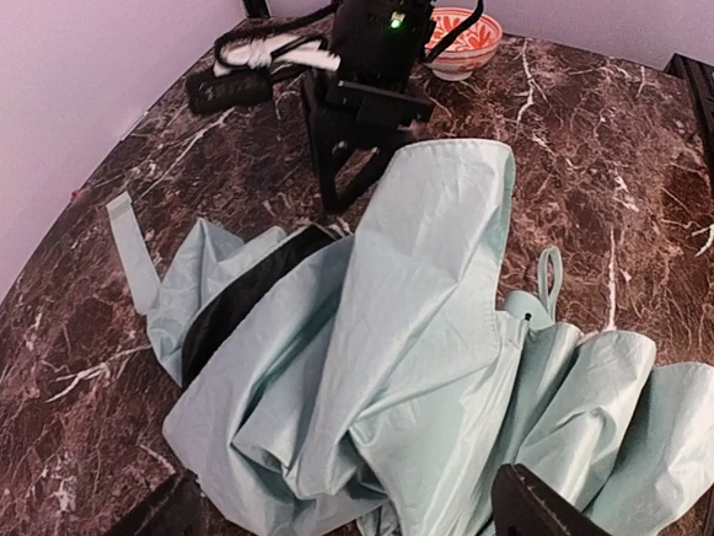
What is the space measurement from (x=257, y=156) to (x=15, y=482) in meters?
0.411

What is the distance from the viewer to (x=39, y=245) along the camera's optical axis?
1.447 feet

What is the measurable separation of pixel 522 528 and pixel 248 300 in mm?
194

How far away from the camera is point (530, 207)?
34.2 cm

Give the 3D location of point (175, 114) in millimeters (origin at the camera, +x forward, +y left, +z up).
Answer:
(501, 241, 205)

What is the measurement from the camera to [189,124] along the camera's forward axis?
0.481m

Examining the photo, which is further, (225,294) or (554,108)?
(554,108)

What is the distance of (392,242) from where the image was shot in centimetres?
15.3

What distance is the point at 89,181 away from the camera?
1.512ft

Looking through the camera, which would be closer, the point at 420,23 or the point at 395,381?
the point at 395,381

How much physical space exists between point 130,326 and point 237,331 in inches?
7.52

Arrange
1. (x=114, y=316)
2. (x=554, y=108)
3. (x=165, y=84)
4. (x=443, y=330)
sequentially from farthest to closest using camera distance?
(x=165, y=84) → (x=554, y=108) → (x=114, y=316) → (x=443, y=330)

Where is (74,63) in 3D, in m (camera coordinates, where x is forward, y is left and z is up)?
(0.412, 0.360, 0.265)

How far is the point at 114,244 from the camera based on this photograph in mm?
392

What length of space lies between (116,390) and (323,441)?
247 mm

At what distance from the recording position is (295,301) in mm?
204

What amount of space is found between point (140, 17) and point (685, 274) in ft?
2.373

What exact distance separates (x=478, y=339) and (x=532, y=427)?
0.049m

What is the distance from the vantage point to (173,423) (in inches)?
8.59

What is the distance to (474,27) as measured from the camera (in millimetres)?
439

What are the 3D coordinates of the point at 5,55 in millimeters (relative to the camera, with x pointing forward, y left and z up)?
(320, 399, 245)

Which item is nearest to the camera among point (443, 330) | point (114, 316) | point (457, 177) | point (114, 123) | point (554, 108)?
point (457, 177)

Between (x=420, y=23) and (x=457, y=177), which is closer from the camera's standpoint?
(x=457, y=177)
